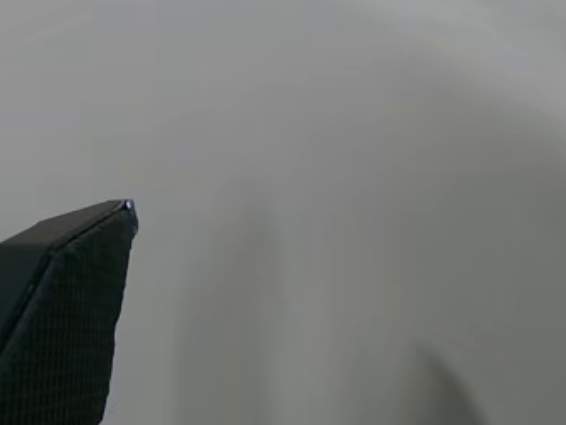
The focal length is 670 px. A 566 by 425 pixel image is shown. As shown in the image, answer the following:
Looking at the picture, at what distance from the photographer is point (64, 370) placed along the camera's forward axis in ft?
0.245

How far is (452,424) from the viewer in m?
0.134

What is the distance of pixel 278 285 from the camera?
6.22 inches

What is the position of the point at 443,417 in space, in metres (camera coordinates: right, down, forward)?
(0.033, 0.042, 0.135)

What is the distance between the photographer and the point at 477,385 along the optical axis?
0.456ft

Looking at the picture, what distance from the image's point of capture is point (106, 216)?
0.307ft

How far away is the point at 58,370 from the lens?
2.89 inches

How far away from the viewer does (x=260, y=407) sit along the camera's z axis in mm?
137

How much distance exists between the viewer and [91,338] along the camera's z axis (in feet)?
0.274

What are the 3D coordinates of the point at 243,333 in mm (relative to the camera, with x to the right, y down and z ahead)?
(-9, 27, 149)

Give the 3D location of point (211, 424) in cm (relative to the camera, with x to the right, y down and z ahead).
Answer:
(-1.4, 4.2, 13.4)

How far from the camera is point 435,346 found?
0.146 meters
